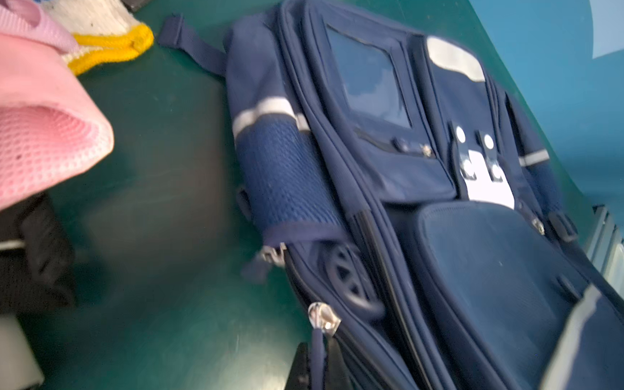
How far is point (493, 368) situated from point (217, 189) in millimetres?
178

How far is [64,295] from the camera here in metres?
0.13

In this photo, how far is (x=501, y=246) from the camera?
0.16m

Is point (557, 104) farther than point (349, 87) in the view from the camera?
Yes

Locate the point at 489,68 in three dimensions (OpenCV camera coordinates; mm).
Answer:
(268, -179, 359)

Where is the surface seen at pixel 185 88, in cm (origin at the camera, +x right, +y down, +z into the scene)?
(-9.4, -7.4, 18.2)

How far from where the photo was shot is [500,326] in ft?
0.39

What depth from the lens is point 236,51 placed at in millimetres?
159

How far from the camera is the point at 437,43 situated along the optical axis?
242mm

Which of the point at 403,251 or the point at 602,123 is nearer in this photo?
the point at 403,251

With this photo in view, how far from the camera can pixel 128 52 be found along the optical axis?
168 mm

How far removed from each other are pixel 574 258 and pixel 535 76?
282 millimetres

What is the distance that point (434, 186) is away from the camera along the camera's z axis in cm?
17.5

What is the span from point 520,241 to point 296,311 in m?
0.17

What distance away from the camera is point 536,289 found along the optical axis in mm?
160

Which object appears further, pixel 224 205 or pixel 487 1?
pixel 487 1

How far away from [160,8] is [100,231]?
15.8 centimetres
